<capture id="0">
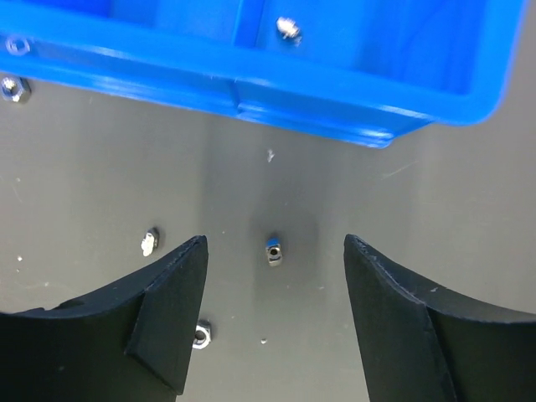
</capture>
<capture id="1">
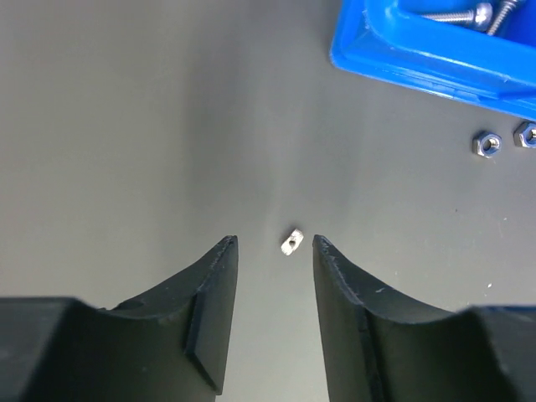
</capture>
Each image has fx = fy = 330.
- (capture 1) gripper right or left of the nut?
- Left.
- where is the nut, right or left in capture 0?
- Left.
